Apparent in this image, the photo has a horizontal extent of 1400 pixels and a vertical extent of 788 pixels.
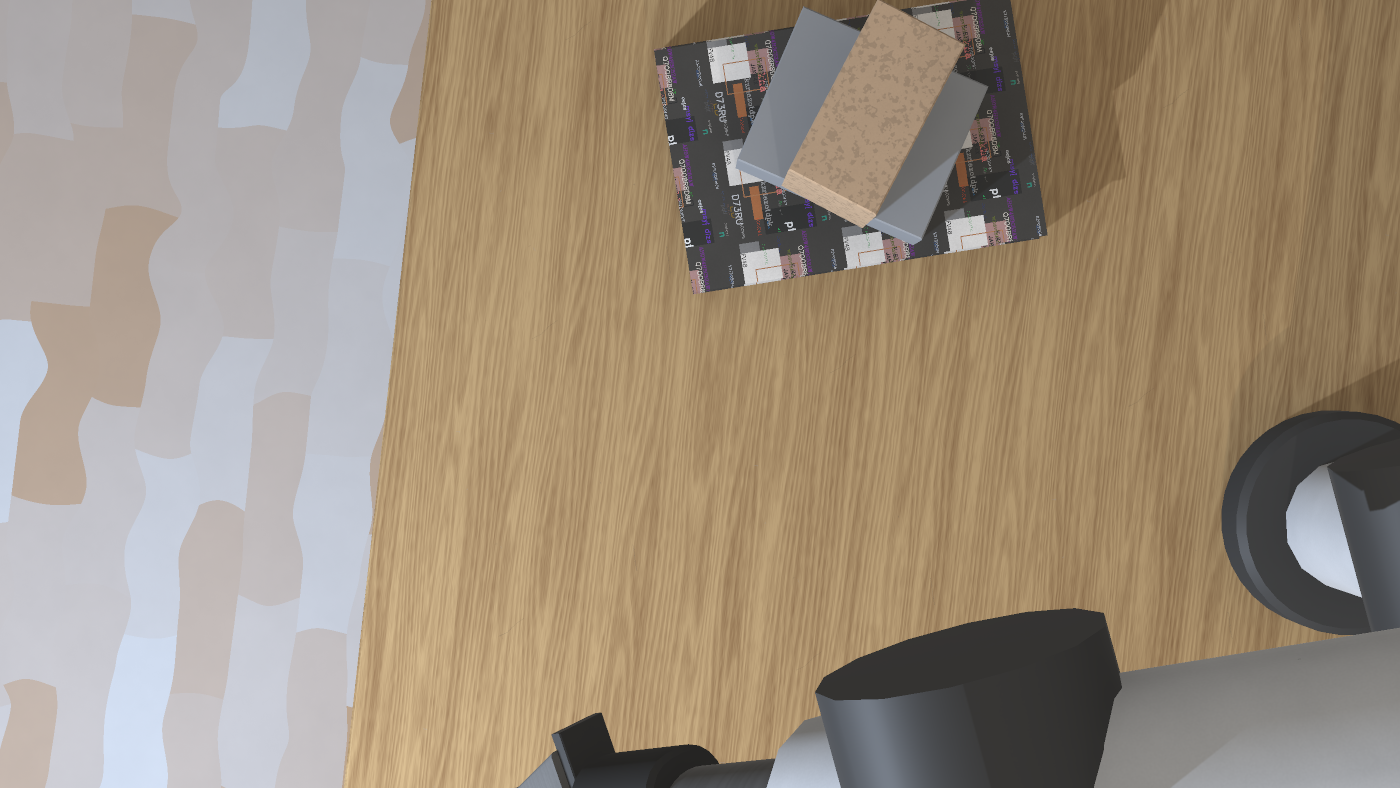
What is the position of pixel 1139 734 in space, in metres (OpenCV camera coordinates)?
(0.125, 0.097, 0.492)

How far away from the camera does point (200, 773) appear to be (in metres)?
1.660

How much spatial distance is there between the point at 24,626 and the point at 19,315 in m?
0.297

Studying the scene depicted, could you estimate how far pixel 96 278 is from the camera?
1654 millimetres

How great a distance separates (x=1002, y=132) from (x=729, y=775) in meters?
0.450

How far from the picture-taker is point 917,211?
89.1cm

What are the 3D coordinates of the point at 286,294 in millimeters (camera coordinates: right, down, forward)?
(-394, -95, 1654)

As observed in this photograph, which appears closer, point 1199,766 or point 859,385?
point 1199,766

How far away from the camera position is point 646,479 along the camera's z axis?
95.5 centimetres

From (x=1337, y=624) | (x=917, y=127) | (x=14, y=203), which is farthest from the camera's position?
(x=14, y=203)

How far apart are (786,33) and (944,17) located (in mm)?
85

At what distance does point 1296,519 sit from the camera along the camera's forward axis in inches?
35.61

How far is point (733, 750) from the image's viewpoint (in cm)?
95.7

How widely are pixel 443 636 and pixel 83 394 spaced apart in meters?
0.840

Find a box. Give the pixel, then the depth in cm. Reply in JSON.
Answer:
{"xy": [873, 114], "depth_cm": 82.0}

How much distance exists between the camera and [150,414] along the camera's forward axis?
1.655 m

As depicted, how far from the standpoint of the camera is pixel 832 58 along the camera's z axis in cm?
89.0

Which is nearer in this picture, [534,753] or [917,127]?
[917,127]
